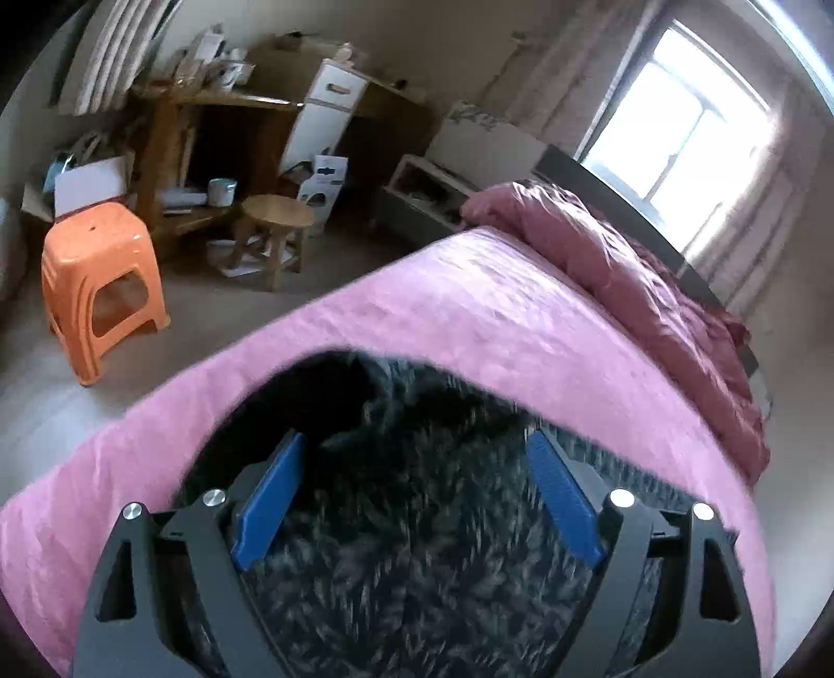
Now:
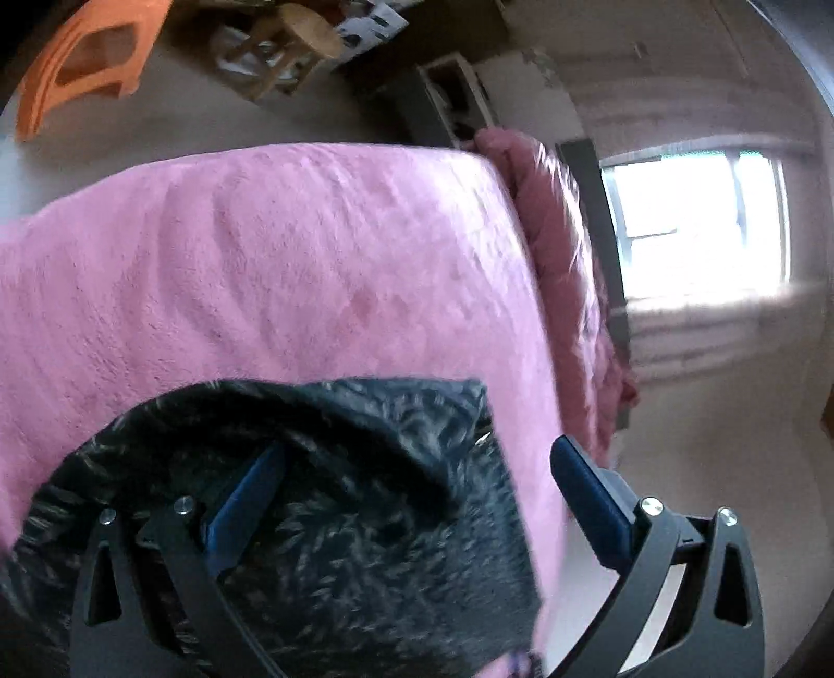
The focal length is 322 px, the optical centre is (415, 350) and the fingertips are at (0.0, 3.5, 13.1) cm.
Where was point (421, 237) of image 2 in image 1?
[428, 327]
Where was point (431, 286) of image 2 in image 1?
[454, 361]
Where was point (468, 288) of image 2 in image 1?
[501, 343]
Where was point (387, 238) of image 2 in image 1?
[392, 344]
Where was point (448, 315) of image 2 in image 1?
[485, 375]
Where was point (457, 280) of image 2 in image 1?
[485, 342]
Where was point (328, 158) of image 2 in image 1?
[318, 311]
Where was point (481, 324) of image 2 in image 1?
[528, 366]
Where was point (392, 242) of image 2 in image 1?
[399, 345]
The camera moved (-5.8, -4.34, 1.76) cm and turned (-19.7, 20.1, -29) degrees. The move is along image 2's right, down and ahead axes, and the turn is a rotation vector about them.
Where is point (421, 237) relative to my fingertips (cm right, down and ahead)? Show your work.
Match in image 1: (428, 327)
Lens distortion: small
With the camera's turn undone = (428, 327) rotated by (19.7, -20.1, 29) degrees = (354, 189)
Parallax in x = 354 − 421 = -67 px
Pixels from centre = 354 − 415 = -61 px
Depth = (focal length × move right − pixels from centre × move ahead) / parallax = (322 × (-5.8) − (-61) × 1.76) / (-67) = (-1867.6 − (-107.36)) / (-67) = -1760.24 / (-67) = 26.3 cm
Right of the camera ≈ 0.5 cm
Down from the camera ≈ -9.7 cm
From the fingertips = (right, down, depth) − fingertips = (0.5, -9.7, 26.3) − (0.0, 3.5, 13.1) = (0.5, -13.2, 13.2) cm
Is that point where the fingertips would close? no
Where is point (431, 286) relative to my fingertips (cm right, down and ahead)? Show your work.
Match in image 1: (454, 361)
Lens distortion: small
With the camera's turn undone = (454, 361) rotated by (19.7, -20.1, 29) degrees = (361, 239)
Parallax in x = 361 − 431 = -70 px
Pixels from centre = 361 − 415 = -54 px
Depth = (focal length × move right − pixels from centre × move ahead) / parallax = (322 × (-5.8) − (-54) × 1.76) / (-70) = (-1867.6 − (-95.04)) / (-70) = -1772.56 / (-70) = 25.3 cm
Right of the camera = (x − centre x) × depth / focal length = (431 − 415) × 25.3 / 322 = 1.3 cm
Down from the camera = (y − centre y) × depth / focal length = (286 − 350) × 25.3 / 322 = -5.0 cm
From the fingertips = (right, down, depth) − fingertips = (1.3, -5.0, 25.3) − (0.0, 3.5, 13.1) = (1.3, -8.5, 12.2) cm
Is that point where the fingertips would close? no
